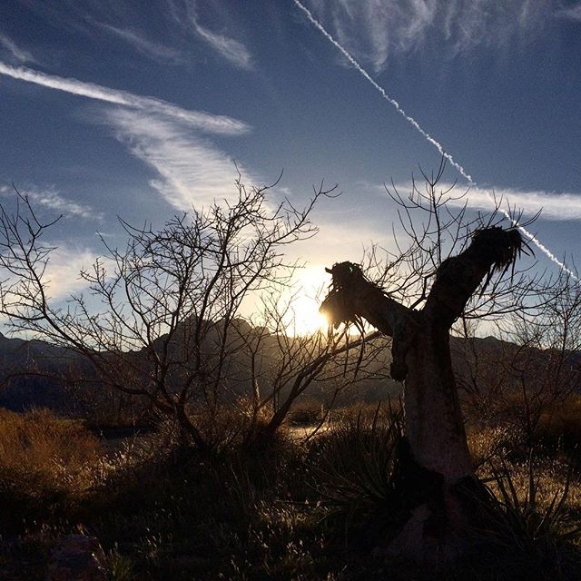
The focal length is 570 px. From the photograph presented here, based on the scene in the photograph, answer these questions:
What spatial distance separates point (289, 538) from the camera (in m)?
6.09

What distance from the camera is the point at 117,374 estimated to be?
10633 mm

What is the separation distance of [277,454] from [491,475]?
3817 millimetres

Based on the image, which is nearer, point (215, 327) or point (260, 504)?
point (260, 504)

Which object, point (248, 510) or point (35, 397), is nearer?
point (248, 510)

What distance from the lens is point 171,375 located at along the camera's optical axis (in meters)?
11.1

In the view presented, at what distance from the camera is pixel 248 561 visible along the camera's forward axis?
5.67 meters

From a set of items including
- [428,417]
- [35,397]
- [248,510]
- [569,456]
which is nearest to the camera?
[428,417]

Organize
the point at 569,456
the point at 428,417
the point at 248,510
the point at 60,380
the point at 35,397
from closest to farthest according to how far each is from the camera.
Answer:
the point at 428,417, the point at 248,510, the point at 60,380, the point at 569,456, the point at 35,397

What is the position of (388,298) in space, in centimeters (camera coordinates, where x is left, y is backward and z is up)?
(-107, -623, -8)

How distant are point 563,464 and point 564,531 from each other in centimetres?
686

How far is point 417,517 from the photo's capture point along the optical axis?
5180 mm

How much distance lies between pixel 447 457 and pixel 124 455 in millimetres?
7401

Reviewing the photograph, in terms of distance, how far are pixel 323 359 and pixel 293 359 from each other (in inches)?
29.9

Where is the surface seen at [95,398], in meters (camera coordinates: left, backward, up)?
(7.39, -21.81, -4.12)

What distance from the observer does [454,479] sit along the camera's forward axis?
5.23 meters

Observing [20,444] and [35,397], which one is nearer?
[20,444]

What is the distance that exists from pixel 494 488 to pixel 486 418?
21.8 ft

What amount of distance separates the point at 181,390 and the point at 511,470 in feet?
19.2

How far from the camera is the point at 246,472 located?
29.4 ft

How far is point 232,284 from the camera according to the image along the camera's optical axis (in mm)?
10625

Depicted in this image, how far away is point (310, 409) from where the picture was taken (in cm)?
1959

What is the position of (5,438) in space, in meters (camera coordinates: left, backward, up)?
(5.82, -11.75, -3.02)
